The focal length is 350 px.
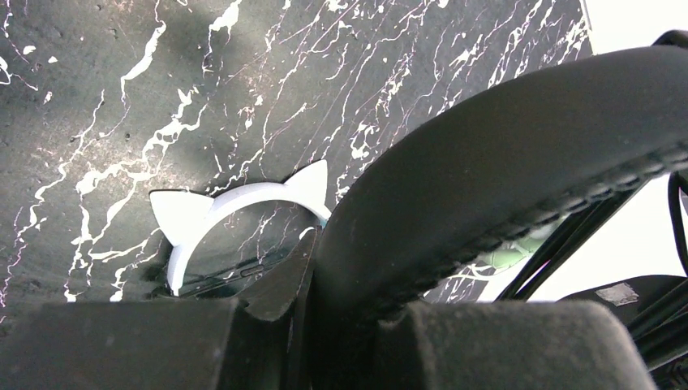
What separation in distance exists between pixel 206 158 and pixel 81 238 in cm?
11.4

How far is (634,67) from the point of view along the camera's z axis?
0.216ft

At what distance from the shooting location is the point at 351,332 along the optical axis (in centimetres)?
6.9

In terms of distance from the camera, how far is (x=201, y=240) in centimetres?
33.2

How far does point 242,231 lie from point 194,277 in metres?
0.263

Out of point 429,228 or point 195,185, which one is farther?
point 195,185

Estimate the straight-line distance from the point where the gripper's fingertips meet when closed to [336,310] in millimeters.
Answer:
77

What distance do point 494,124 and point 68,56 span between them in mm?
271

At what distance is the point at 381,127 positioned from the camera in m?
0.406

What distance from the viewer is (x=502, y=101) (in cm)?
7.2

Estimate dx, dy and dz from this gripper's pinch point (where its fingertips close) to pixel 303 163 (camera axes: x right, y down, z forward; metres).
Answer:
(-0.033, -0.054, 0.215)

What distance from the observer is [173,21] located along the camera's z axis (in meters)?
0.250

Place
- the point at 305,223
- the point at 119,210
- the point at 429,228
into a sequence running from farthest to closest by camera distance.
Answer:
the point at 305,223
the point at 119,210
the point at 429,228

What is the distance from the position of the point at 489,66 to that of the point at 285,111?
309 millimetres

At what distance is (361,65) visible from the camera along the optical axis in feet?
1.168

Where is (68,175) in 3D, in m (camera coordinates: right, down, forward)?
(-0.195, -0.017, 0.251)

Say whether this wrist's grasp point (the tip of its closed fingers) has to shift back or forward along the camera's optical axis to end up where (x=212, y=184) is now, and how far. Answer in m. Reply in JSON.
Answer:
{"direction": "forward", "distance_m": 0.167}

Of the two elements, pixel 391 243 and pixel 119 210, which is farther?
pixel 119 210

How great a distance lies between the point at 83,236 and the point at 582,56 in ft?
2.502

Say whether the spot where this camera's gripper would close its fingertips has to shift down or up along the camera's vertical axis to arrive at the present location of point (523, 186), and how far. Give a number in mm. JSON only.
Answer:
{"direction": "up", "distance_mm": 20}

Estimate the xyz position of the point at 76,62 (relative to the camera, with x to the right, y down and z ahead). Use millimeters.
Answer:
(-173, -90, 229)

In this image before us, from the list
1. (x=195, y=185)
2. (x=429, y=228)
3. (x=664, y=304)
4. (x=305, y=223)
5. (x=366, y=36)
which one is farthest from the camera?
(x=305, y=223)

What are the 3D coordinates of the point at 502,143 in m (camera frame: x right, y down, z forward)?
(0.031, -0.010, 0.065)

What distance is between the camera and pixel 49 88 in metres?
0.227

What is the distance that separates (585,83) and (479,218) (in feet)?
0.115

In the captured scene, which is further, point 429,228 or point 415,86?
point 415,86

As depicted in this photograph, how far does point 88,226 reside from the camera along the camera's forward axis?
272 millimetres
